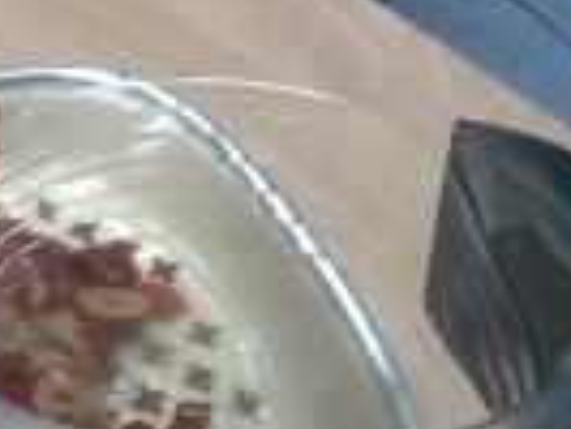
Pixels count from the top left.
* **point [487, 169] distance from viewpoint:** 10.9 centimetres.
* **point [517, 285] camera depth:** 10.3 centimetres.
* **depth of point [27, 45]:** 11.1 centimetres.
* **point [470, 233] z-depth:** 11.4 centimetres.
* **point [547, 422]-to-point [534, 169] depth gap:** 3.3 centimetres.
* **depth at point [525, 182]:** 10.1 centimetres.
